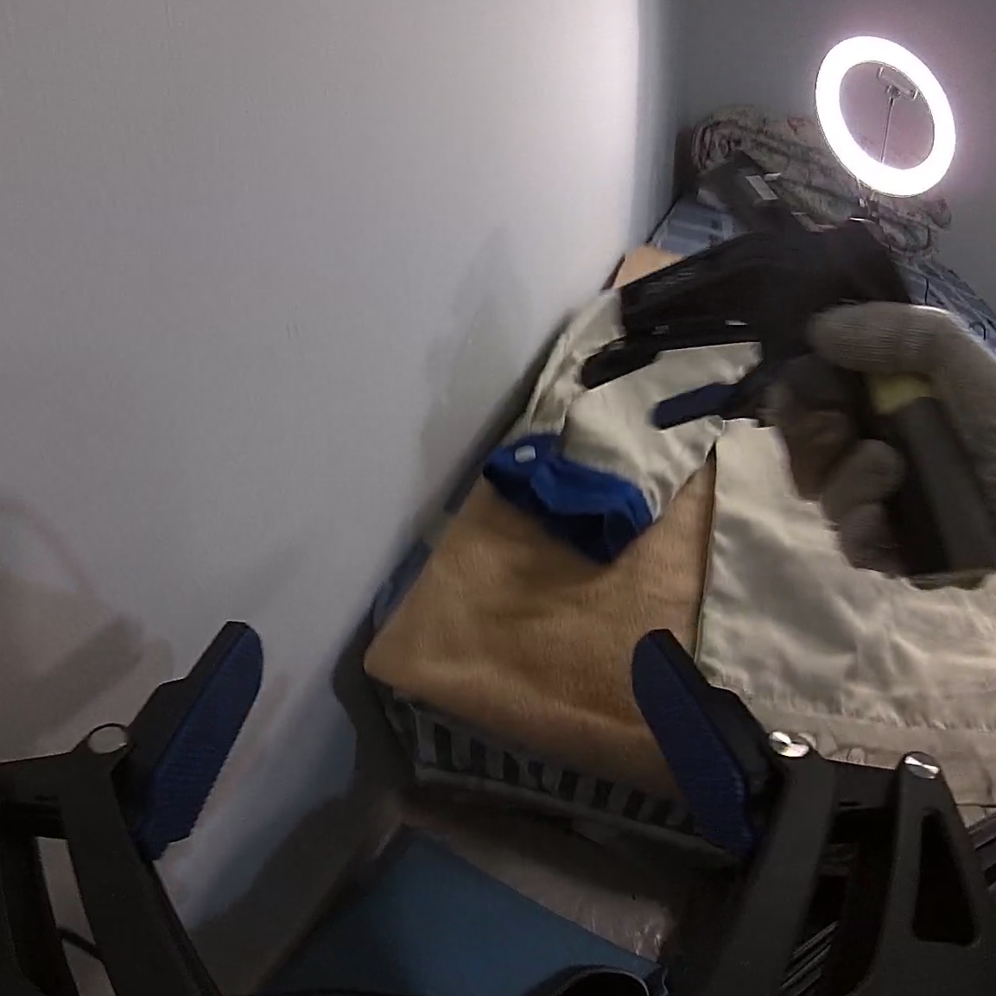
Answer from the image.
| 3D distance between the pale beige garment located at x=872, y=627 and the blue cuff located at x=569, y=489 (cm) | 23 |
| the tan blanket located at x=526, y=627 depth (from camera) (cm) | 29 |
